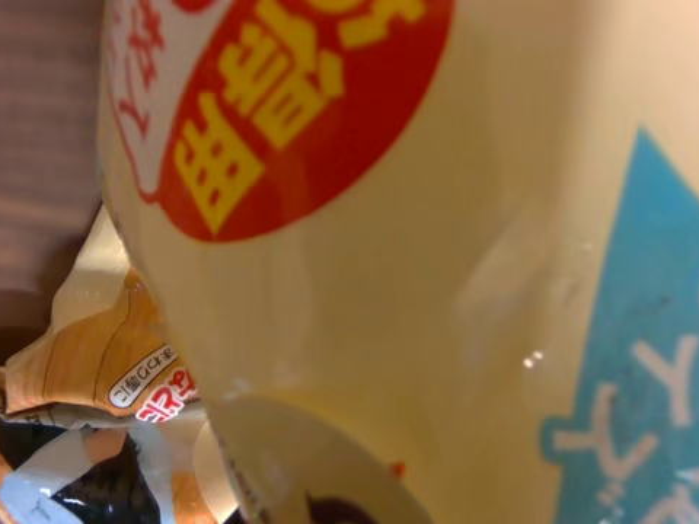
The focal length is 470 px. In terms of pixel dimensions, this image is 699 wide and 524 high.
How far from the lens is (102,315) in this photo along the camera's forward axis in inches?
4.77

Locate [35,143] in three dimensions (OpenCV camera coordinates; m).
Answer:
(-0.069, -0.026, 0.105)

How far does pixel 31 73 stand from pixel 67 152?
0.055 feet

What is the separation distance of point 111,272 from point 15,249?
2.3 cm

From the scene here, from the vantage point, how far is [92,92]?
0.335 ft

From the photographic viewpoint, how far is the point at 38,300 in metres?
0.123

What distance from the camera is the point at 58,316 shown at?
0.122 metres

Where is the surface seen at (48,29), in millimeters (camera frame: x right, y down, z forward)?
(-61, -47, 96)

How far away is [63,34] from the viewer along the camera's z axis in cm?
9.7

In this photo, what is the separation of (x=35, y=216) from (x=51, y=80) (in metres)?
0.032

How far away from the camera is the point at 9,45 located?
3.79 inches

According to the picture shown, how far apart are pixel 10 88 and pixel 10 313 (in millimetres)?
58

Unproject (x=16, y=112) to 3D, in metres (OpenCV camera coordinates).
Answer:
(-0.071, -0.032, 0.102)

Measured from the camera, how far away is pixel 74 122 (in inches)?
4.12

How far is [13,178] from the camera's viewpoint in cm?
10.8

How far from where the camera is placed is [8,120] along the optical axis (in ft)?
0.336
